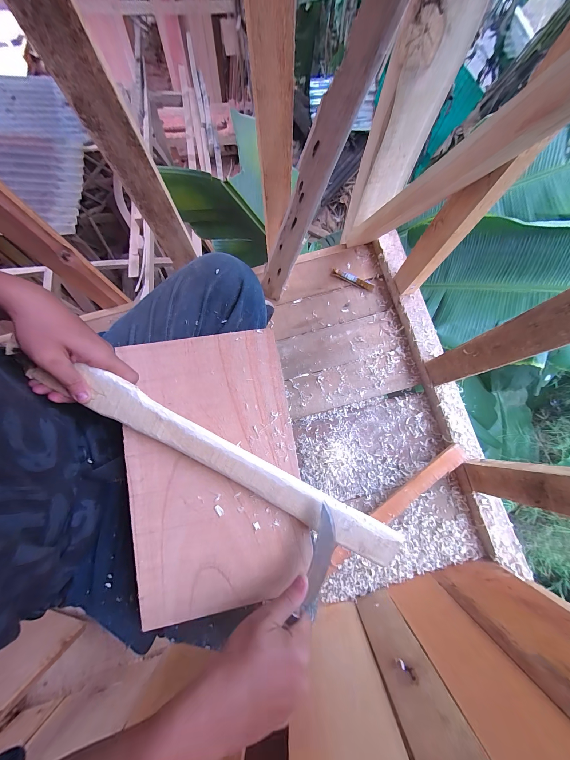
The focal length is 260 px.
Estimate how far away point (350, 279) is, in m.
0.589
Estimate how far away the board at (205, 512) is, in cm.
32.2
